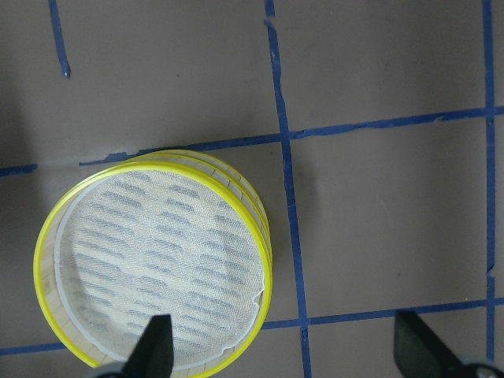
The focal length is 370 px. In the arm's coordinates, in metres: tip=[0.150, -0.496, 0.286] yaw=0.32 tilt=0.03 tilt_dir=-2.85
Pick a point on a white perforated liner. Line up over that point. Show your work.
White perforated liner: pixel (150, 244)
Going straight down, the gripper lands at: (270, 210)
Error right in the image ≈ -0.123 m
Error up in the image ≈ -0.018 m
Image right, in the arm's axes = (cos(yaw), sin(yaw)) = (cos(0.32), sin(0.32)) = (0.949, 0.315)
Image up, in the arm's axes = (-sin(yaw), cos(yaw)) = (-0.315, 0.949)
Move = error right × image right + error up × image up = -0.123 × (0.949, 0.315) + (-0.018) × (-0.315, 0.949) = (-0.111, -0.056) m
New position = tip + move = (0.150, -0.496) + (-0.111, -0.056) = (0.039, -0.552) m
Distance to move = √((-0.111)² + (-0.056)²) = 0.124 m
Lined up before moving (within 0.02 m)? 0.124 ≥ 0.02, so no
